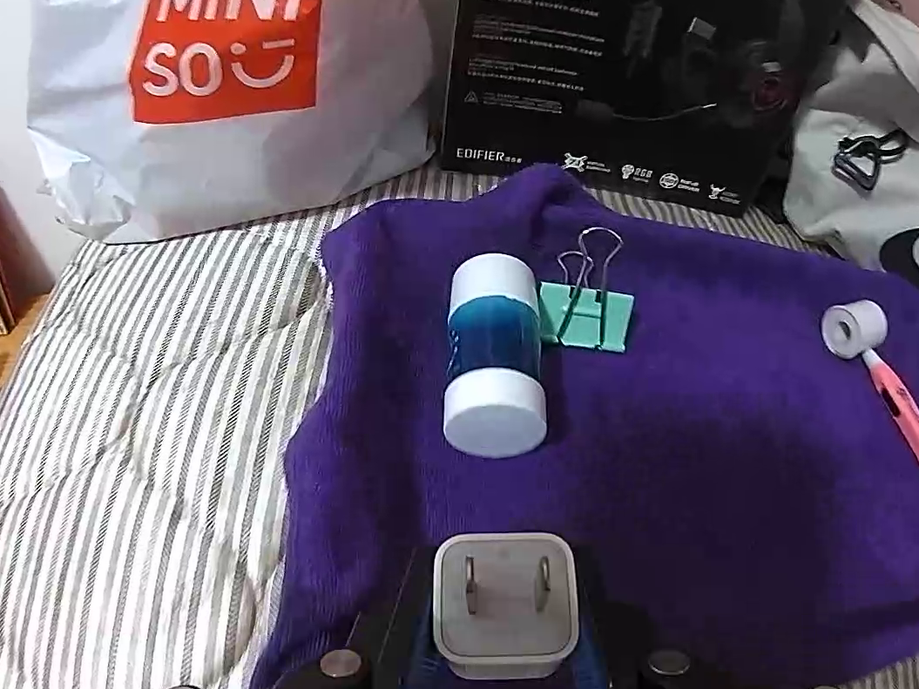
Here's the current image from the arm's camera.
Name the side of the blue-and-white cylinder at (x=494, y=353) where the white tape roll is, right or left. right
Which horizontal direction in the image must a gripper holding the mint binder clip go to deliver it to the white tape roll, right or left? right
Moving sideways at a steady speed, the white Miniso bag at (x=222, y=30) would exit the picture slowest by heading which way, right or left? right
